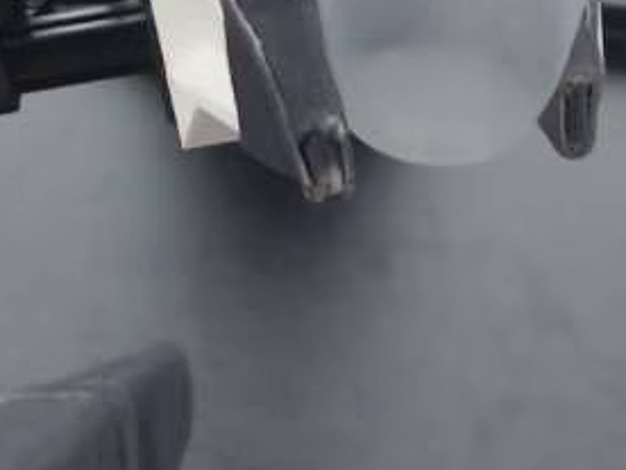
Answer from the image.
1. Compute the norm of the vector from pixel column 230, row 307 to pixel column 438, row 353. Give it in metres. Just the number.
0.064
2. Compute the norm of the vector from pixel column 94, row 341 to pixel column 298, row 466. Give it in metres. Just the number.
0.075
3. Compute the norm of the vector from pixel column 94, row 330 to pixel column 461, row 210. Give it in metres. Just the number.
0.135
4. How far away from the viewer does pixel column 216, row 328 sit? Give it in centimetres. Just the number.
42.8
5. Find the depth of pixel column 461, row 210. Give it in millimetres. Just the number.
490
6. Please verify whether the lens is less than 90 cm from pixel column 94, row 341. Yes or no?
yes
